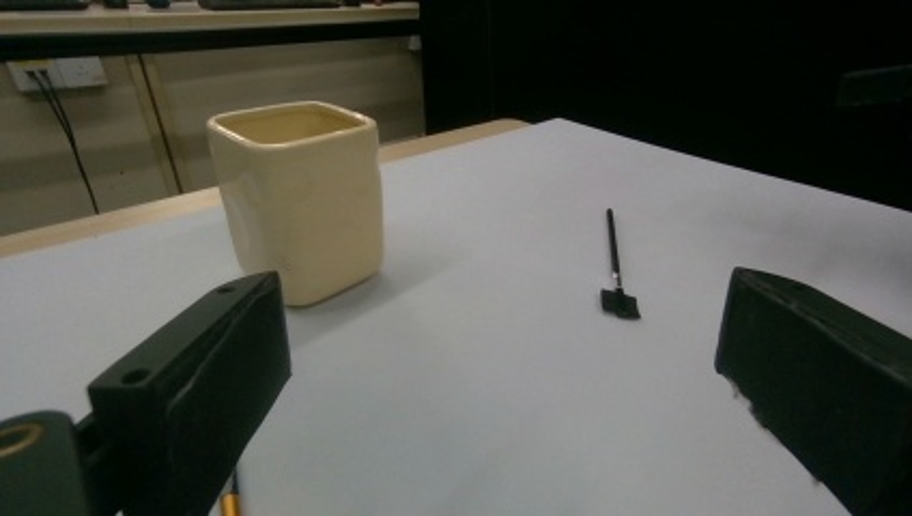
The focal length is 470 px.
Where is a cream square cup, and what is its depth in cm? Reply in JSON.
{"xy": [297, 196], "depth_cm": 25.8}
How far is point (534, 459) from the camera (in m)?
0.215
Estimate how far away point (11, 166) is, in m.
1.092
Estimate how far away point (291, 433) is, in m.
0.223
